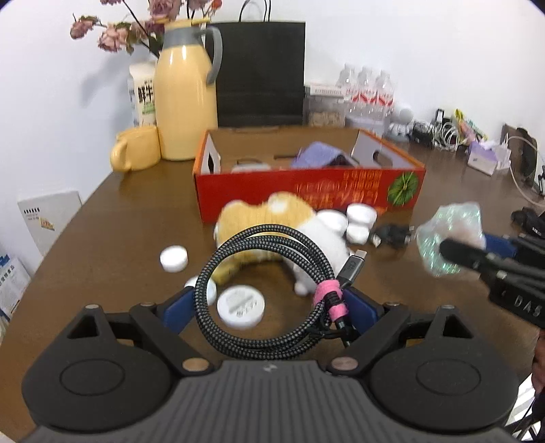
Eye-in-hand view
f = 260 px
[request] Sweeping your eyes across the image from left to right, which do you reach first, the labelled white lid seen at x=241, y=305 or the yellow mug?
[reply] the yellow mug
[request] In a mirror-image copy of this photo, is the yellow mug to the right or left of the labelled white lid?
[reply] right
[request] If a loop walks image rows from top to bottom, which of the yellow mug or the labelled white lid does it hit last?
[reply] the labelled white lid
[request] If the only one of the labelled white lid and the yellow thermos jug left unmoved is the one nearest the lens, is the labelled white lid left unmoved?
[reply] yes
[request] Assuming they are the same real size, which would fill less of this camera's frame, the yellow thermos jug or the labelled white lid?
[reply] the yellow thermos jug
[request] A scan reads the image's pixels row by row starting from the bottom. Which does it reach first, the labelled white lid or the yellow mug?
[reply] the labelled white lid
